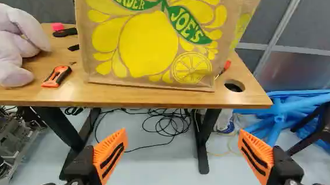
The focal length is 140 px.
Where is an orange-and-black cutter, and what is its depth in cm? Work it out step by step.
Location: (57, 76)
Edge pixels: (48, 87), (66, 65)
Size in the image = √((66 - 48)² + (87 - 65)²) = 28 px
Physical size ≈ 9.3 cm
Depth = focal length · physical size / size in the image = 140 · 9.3 / 28 = 46.5 cm
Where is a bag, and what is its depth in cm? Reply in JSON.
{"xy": [154, 30], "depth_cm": 39.6}
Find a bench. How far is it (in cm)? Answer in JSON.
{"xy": [165, 97], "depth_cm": 44.6}
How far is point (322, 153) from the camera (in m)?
1.161
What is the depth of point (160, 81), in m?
0.455
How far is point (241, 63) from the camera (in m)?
0.635
